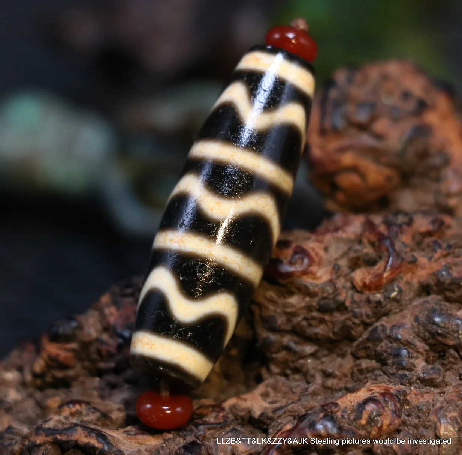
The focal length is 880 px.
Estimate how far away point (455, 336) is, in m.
0.099
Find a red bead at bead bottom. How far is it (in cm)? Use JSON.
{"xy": [164, 410], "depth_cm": 9.8}
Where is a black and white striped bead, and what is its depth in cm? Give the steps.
Pixel: (223, 216)
Opposite edges: (163, 373), (285, 52)
Span in pixels = √((285 − 163)² + (373 − 52)²) = 343 px
True span ≈ 4.0 cm
Distance = focal length × true span ÷ span in pixels = 880 × 4.0 ÷ 343 = 10.3 cm
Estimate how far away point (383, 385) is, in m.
0.097
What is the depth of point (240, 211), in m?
0.102
